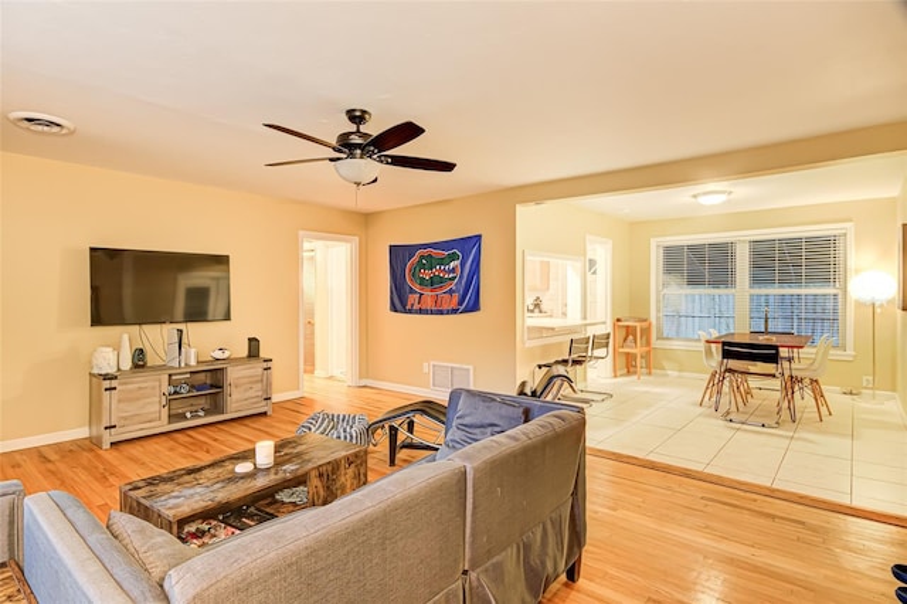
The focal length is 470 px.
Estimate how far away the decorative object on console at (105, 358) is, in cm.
415.2
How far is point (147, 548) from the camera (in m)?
1.120
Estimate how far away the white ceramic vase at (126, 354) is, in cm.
428.9
